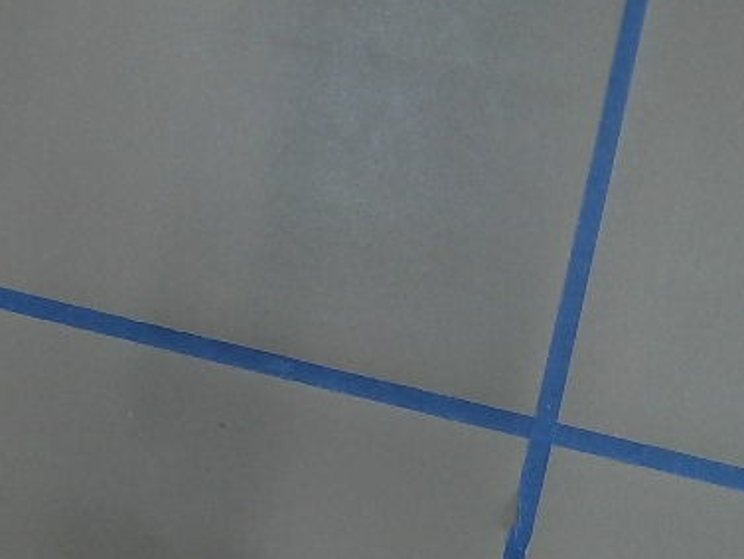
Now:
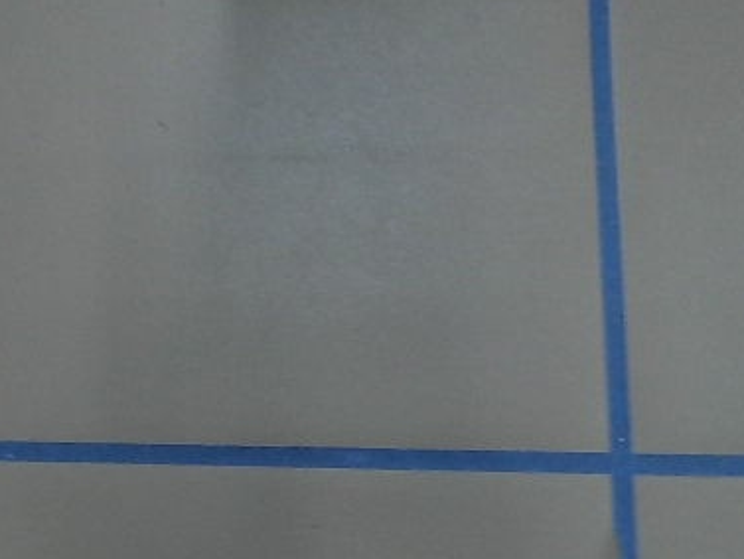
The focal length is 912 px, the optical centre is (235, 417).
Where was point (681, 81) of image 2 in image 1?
[707, 57]
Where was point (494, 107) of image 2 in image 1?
[509, 38]
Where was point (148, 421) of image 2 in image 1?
[78, 281]
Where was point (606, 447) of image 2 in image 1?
[532, 411]
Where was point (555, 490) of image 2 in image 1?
[470, 443]
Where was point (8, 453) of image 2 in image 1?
out of view
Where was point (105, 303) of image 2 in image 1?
[61, 149]
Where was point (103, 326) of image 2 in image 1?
[54, 173]
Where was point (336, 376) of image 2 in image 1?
[280, 278]
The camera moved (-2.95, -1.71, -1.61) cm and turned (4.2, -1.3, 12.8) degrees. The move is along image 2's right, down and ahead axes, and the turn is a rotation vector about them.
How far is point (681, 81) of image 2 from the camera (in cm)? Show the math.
In image 1: (707, 57)
Lens distortion: small
With the camera's turn undone = (707, 57) rotated by (-4.2, 1.3, -12.8) degrees = (636, 33)
Shift in y = 33 − 81 = -48 px
Pixels from centre = 33 − 417 = -384 px
Depth = (focal length × move down − pixels from centre × move ahead) ÷ shift = (912 × (-1.71) − (-384) × (-1.61)) ÷ (-48) = (-1559.52 − 618.24) ÷ (-48) = -2177.76 ÷ (-48) = 45.4 cm
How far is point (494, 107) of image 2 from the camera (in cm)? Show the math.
In image 1: (509, 38)
Lens distortion: small
With the camera's turn undone = (509, 38) rotated by (-4.2, 1.3, -12.8) degrees = (442, 60)
Shift in x = 442 − 494 = -52 px
Pixels from centre = 442 − 235 = 207 px
Depth = (focal length × move right − pixels from centre × move ahead) ÷ shift = (912 × (-2.95) − 207 × (-1.61)) ÷ (-52) = (-2690.4 − (-333.27)) ÷ (-52) = -2357.13 ÷ (-52) = 45.3 cm
